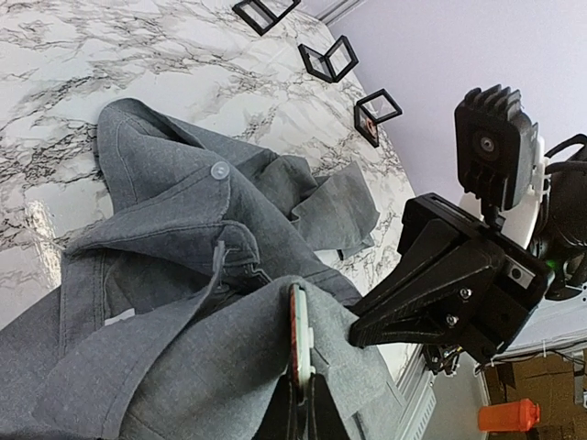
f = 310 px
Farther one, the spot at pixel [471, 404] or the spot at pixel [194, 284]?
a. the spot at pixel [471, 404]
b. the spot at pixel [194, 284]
a

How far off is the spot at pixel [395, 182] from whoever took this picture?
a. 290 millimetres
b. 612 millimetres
b

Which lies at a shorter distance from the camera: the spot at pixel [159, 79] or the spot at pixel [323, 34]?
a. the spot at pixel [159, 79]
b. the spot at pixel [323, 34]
a

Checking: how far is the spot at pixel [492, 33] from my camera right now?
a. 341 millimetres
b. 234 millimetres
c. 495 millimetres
c

